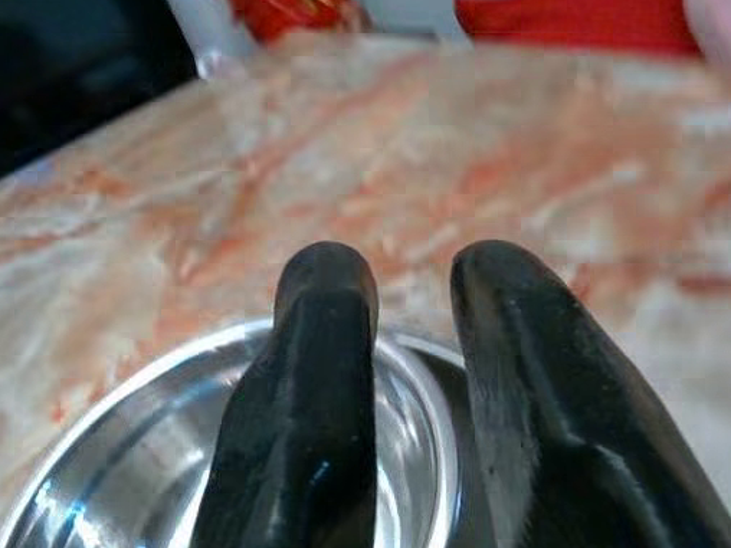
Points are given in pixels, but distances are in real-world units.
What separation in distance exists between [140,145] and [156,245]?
285 millimetres

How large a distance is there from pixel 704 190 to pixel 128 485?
0.985 ft

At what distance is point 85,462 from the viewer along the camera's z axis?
205mm

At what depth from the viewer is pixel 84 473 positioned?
204 millimetres

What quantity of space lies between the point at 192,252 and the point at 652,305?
0.997ft

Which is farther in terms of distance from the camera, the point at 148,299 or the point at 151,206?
the point at 151,206

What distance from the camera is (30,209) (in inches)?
24.73

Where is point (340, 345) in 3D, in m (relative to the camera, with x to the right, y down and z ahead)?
(-0.003, 0.008, 0.068)

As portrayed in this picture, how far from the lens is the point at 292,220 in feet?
1.358

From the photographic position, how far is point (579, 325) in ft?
0.239

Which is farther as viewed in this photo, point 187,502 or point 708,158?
point 708,158

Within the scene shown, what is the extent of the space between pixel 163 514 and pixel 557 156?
0.302m

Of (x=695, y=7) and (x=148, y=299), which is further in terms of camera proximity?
(x=695, y=7)

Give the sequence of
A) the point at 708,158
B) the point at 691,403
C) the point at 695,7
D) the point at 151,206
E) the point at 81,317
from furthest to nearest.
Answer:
1. the point at 695,7
2. the point at 151,206
3. the point at 81,317
4. the point at 708,158
5. the point at 691,403

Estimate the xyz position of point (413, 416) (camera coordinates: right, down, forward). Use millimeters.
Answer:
(14, 43, 175)

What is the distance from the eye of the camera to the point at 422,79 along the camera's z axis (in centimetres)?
56.1

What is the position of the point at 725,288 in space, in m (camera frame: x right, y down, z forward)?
(0.150, 0.006, 0.249)

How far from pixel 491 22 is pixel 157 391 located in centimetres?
83.2

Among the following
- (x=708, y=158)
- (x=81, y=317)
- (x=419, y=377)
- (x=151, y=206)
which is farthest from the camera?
(x=151, y=206)

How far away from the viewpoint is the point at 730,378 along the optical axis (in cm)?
21.5

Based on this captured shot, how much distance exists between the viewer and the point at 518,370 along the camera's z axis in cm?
6.7

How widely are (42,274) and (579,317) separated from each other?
0.503m

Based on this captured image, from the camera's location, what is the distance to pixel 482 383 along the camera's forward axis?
81 millimetres
